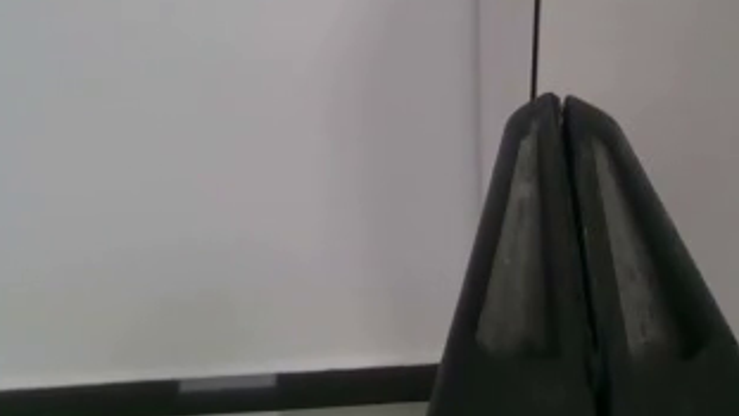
[request] Which is the more faraway one, the spot at (352, 276) or the spot at (155, 77)?
[reply] The spot at (352, 276).
[request] Tell me the distance between the camera and the spot at (388, 402).
[reply] 26.5 inches.
[request] Where along the depth axis is the spot at (417, 224), counting from the camera?
[reply] 21.3 inches.
[request] What distance is the spot at (438, 253) from the camera at?
[reply] 22.1 inches.
[request] Tell me how far into the scene the spot at (160, 153) sits, measured from the camera.
[reply] 20.0 inches.
[request] Say how far the spot at (155, 77) is from the spot at (352, 276).
[reply] 8.0 inches.
[request] Length of the straight line joining the spot at (226, 353) and the spot at (438, 253)?
[reply] 7.9 inches.
[request] What's the depth of the spot at (226, 353) in this frame?
[reply] 25.6 inches.
